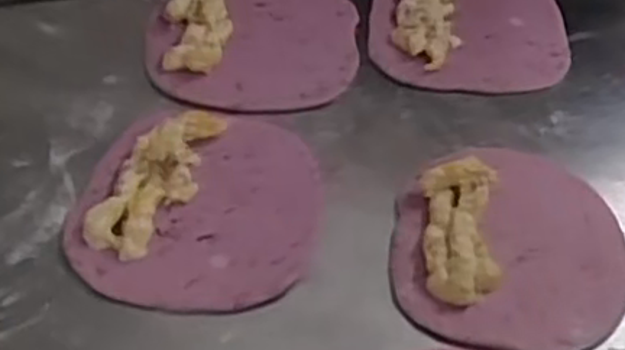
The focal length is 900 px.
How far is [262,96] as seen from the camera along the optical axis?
22.44 inches

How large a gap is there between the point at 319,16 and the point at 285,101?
0.263ft

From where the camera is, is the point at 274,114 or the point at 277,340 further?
the point at 274,114

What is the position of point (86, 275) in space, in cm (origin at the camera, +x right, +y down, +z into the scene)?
(-11.9, 5.3, 47.6)

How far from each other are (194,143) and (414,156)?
0.133m

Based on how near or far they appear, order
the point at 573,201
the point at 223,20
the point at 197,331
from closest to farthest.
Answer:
1. the point at 197,331
2. the point at 573,201
3. the point at 223,20

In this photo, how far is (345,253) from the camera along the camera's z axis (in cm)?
49.9

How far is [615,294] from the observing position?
48.6 centimetres

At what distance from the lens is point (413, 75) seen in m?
0.592

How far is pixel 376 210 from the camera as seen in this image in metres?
0.520

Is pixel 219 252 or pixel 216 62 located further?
pixel 216 62

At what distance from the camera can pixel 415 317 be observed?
47.6cm

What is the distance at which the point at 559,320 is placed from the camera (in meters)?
0.474

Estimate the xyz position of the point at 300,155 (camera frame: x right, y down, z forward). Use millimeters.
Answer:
(-7, -12, 544)

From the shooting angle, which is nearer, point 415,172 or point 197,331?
point 197,331

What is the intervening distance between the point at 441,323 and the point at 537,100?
191mm

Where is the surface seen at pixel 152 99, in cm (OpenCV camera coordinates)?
(-10.0, -4.8, 56.6)

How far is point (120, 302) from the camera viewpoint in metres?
0.469

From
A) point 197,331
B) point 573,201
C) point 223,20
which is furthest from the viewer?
point 223,20

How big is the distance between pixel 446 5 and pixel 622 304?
24.5cm

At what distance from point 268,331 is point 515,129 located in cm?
22.0

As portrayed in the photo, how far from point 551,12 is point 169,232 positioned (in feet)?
1.072

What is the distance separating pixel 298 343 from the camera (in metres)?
0.464
